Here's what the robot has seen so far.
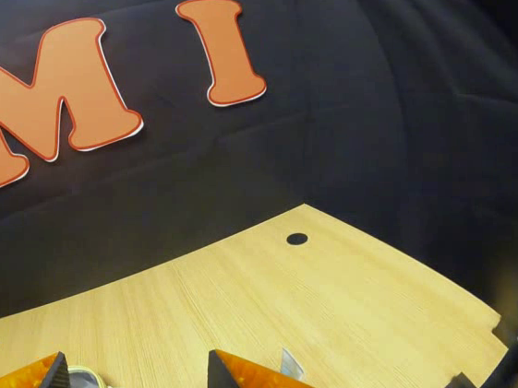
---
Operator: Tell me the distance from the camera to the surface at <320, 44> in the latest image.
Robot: about 0.699 m
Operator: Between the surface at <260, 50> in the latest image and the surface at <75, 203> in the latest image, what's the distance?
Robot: about 0.557 m
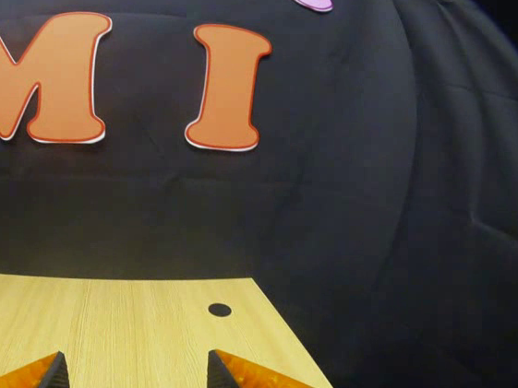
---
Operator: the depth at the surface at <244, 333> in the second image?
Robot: about 0.526 m
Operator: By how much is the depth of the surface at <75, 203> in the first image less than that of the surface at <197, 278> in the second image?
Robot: 0.173 m
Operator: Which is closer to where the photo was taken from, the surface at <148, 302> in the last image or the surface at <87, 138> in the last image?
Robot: the surface at <87, 138> in the last image
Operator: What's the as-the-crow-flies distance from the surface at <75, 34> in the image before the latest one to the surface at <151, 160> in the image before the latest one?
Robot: about 0.324 m
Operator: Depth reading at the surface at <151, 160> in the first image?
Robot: about 0.559 m
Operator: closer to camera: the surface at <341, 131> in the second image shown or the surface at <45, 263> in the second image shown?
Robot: the surface at <45, 263> in the second image shown
